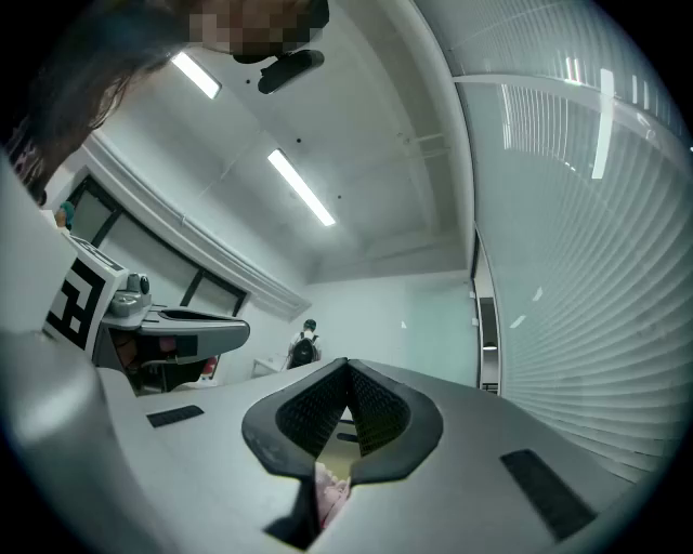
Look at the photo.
Query: depth of the surface at (x=394, y=282)
1. 124 centimetres
2. 243 centimetres
Result: 2. 243 centimetres
Query: need distance the surface at (x=225, y=276) to the surface at (x=459, y=265)
1. 230 centimetres
2. 364 centimetres
3. 577 centimetres
4. 915 centimetres
Result: 2. 364 centimetres
Query: Is it the surface at (x=459, y=265) or the surface at (x=267, y=326) that's closer to the camera?
1. the surface at (x=267, y=326)
2. the surface at (x=459, y=265)
Result: 2. the surface at (x=459, y=265)
